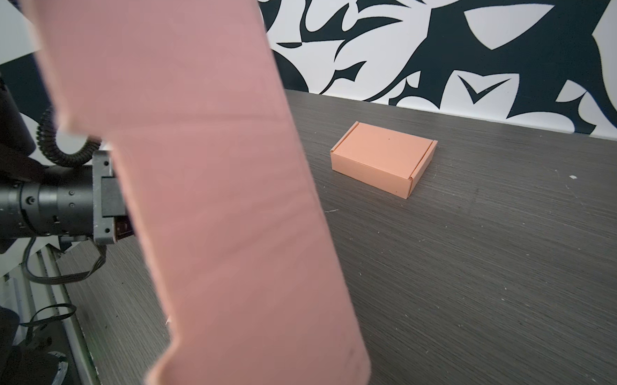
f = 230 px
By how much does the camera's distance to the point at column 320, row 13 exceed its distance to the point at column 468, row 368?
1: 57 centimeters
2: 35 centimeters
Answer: 2: 35 centimeters
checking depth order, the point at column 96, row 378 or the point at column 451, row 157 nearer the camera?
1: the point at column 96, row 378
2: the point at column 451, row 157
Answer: 1: the point at column 96, row 378
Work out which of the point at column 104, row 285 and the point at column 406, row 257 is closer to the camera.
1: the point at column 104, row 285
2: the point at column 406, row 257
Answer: 2: the point at column 406, row 257
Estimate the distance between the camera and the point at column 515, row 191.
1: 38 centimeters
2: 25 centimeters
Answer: 1: 38 centimeters
